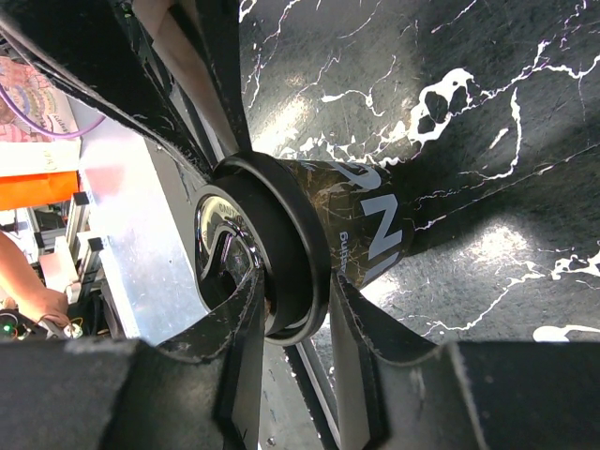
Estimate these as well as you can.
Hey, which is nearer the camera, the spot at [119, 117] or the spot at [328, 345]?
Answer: the spot at [119, 117]
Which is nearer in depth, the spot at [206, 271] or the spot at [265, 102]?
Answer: the spot at [206, 271]
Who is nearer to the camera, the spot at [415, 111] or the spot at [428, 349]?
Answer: the spot at [428, 349]
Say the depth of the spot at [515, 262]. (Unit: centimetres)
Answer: approximately 17.6 cm
